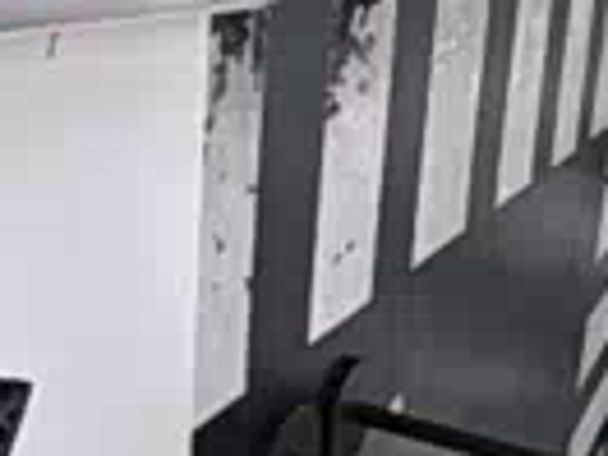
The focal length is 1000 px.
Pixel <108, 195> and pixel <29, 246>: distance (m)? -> 0.063
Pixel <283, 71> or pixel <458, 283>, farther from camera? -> pixel <458, 283>
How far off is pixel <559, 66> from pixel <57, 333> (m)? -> 4.411
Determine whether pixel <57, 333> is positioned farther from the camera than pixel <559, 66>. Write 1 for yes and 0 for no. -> 0
